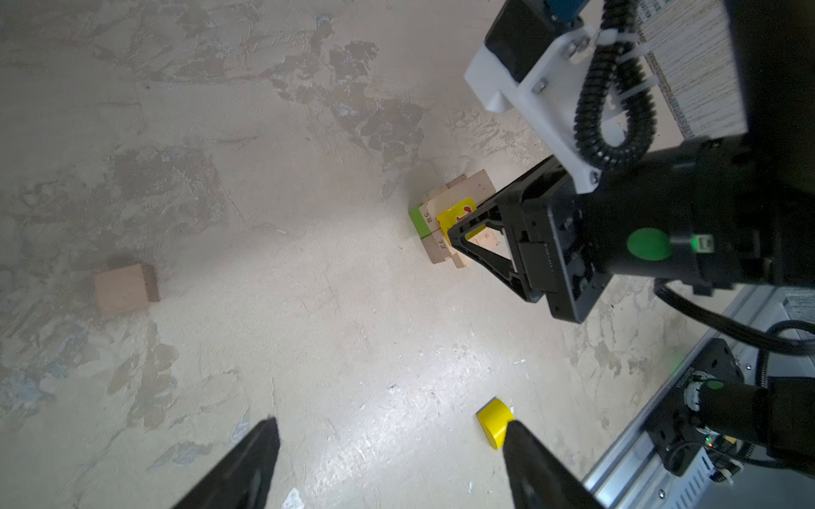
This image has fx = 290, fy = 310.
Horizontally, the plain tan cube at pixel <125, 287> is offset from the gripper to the left.
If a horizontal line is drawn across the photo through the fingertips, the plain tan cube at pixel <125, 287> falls above it.
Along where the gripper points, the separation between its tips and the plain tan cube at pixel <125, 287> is 4.6 in.
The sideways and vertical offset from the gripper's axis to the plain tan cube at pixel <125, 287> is 7.6 in to the left and 1.3 in down.
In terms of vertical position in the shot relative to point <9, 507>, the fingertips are further up.
